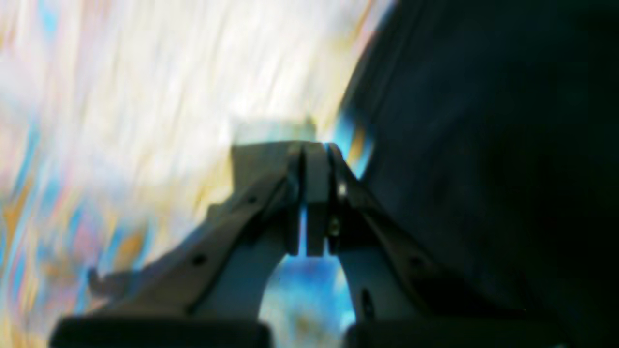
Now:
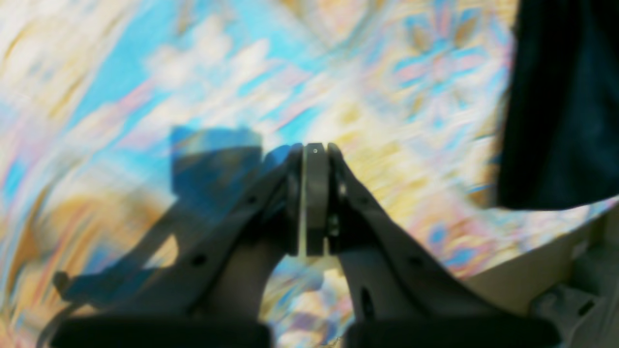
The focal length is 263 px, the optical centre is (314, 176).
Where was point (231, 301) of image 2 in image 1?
on the gripper
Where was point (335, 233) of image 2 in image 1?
on the gripper
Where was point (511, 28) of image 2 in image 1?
out of view
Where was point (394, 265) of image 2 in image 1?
on the gripper
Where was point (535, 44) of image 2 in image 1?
out of view
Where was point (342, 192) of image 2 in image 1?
on the gripper
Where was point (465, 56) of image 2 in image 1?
out of view
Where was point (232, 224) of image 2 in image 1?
on the gripper
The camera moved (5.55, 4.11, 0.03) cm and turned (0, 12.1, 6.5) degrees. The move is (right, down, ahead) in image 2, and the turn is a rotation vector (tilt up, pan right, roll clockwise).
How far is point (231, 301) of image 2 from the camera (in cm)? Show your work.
Same point in image 1: it moves with the camera, so can't triangulate
Estimated depth ≈ 6.6 cm
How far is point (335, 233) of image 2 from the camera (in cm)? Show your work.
Same point in image 1: it moves with the camera, so can't triangulate
Estimated depth ≈ 9.7 cm
